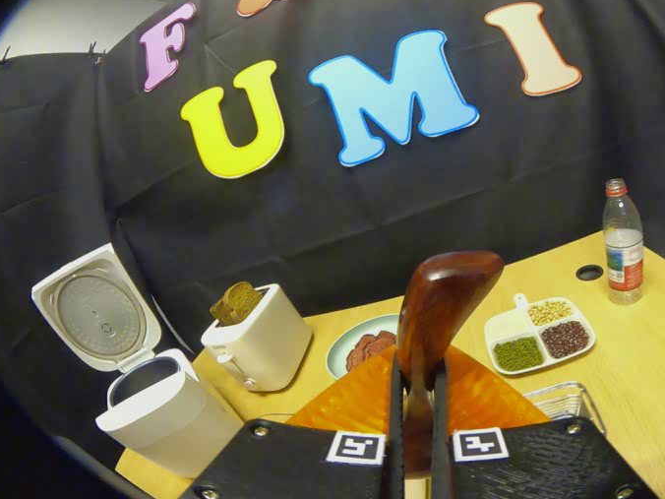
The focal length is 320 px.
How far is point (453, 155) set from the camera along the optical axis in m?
0.655

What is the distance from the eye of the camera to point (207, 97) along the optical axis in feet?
2.485

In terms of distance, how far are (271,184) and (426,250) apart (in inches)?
17.62

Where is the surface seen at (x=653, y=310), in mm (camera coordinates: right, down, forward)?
(460, 131, 281)

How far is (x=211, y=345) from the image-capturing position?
0.545 metres

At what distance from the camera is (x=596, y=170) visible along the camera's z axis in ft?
1.787

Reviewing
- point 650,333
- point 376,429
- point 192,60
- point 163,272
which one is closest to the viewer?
point 376,429

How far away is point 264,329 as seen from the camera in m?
0.584

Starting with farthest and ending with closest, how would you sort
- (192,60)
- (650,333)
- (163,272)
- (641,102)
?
(163,272) → (192,60) → (641,102) → (650,333)

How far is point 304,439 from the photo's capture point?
0.074 meters

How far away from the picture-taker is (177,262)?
996 mm

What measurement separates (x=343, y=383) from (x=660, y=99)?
34.30 inches

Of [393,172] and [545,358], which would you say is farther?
[393,172]

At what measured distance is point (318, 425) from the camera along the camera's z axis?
0.286 feet

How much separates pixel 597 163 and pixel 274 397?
946mm

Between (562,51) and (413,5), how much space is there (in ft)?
1.306

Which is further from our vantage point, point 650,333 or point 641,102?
point 641,102

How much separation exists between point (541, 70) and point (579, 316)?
626 mm

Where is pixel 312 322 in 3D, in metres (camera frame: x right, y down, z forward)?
(-0.059, 0.214, 0.807)

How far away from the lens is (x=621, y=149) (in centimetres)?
49.2

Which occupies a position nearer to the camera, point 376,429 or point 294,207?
point 376,429

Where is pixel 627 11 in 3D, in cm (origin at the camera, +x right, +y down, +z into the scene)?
(65.8, -65.2, 27.3)

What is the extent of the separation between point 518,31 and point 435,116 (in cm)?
34.1
